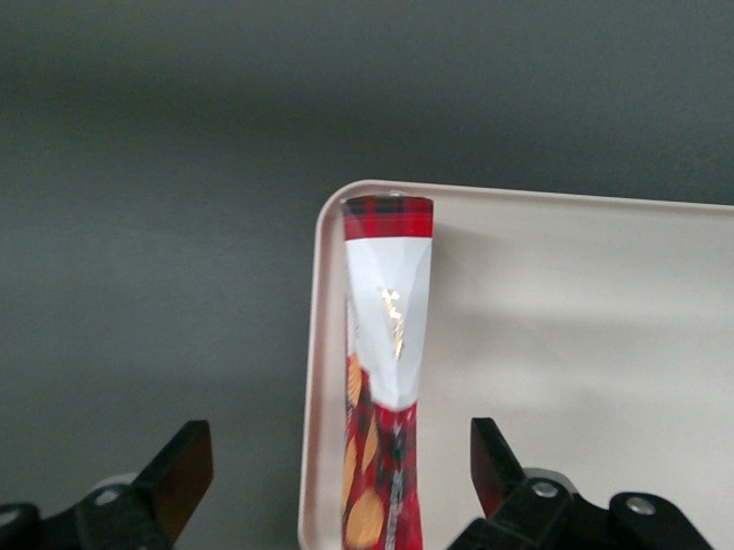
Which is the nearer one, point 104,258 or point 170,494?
point 170,494

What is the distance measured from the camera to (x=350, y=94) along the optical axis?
289mm

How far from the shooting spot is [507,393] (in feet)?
0.975

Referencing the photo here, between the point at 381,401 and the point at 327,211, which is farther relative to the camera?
the point at 327,211

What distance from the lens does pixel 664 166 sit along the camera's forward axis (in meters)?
0.290

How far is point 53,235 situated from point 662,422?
427 mm

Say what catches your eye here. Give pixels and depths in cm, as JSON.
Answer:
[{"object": "tray", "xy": [574, 345], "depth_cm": 29.6}]

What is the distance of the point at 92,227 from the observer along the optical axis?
0.294 metres

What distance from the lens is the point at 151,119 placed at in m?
0.291

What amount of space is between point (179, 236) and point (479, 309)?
20.5cm

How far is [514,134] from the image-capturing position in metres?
0.290

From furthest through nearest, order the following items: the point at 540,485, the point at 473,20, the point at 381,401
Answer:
the point at 473,20 → the point at 381,401 → the point at 540,485

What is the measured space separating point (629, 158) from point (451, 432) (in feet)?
0.709

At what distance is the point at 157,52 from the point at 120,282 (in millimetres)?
154

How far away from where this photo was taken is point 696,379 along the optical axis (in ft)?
0.972

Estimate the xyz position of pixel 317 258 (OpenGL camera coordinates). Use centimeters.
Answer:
(-3.4, 1.5, -28.6)

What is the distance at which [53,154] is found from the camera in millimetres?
292

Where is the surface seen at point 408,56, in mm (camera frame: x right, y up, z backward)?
(25, 146, -288)
